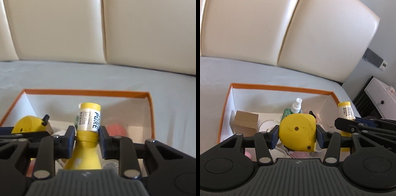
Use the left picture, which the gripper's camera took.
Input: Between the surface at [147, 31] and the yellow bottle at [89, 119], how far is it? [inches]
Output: approx. 17.6 in
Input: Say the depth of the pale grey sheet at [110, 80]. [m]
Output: approx. 0.529 m
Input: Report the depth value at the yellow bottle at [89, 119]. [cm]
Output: approx. 13.7 cm
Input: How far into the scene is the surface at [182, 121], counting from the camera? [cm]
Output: approx. 36.8 cm
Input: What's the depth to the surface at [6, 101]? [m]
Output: approx. 0.483 m
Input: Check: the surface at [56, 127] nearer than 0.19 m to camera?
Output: no
